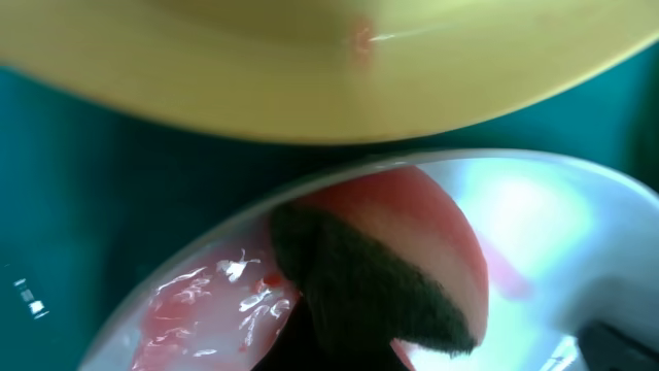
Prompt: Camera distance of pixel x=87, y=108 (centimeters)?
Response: Depth: 7.0 centimeters.

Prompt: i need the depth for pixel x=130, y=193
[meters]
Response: 0.081 meters from the camera.

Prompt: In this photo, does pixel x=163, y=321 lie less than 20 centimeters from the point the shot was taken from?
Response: Yes.

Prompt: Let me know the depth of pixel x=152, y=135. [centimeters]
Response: 7.6 centimeters.

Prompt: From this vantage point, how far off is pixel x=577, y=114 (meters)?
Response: Around 0.090 meters.

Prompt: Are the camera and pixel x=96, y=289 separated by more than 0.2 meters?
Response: No.

